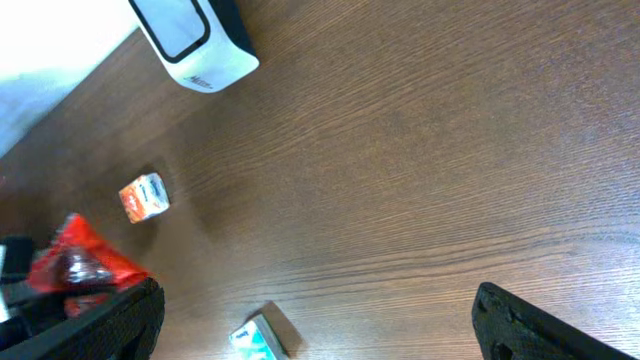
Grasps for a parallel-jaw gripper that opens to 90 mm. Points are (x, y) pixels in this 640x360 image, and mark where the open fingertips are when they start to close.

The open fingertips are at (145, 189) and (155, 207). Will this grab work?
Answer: No

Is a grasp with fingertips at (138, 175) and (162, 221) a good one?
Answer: Yes

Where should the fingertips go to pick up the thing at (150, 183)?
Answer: [[135, 176], [154, 225]]

